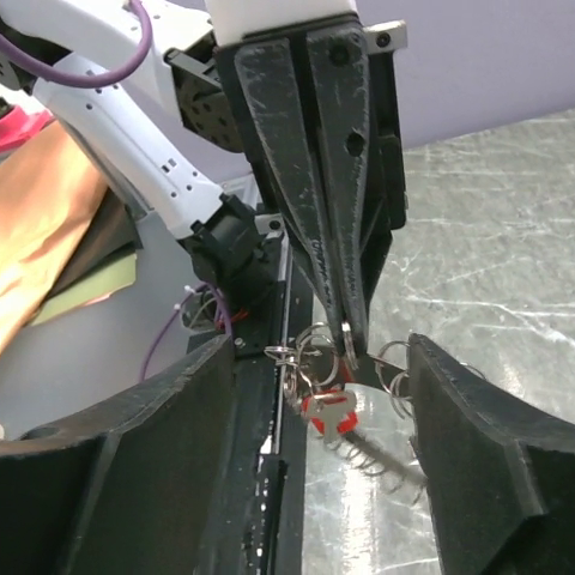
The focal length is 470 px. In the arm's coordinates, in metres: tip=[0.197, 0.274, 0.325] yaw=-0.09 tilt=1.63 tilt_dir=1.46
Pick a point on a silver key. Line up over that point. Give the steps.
Silver key: pixel (331, 407)
Going straight down, the gripper lands at: (435, 571)
Error right in the picture: about -0.012 m
Error up in the picture: about 0.008 m
Picture right, in the arm's axes = (cos(yaw), sin(yaw)) = (cos(-0.09), sin(-0.09)) = (0.996, -0.090)
Picture up, in the arm's axes = (-sin(yaw), cos(yaw)) = (0.090, 0.996)
Move = error right * picture right + error up * picture up = -0.012 * (0.996, -0.090) + 0.008 * (0.090, 0.996) = (-0.011, 0.009) m
New position = tip + move = (0.197, 0.274) + (-0.011, 0.009) = (0.186, 0.283) m
Length of the move = sqrt((-0.011)^2 + 0.009^2) = 0.014 m
Lined up before the move (within 0.02 m)? 0.014 < 0.02, so yes
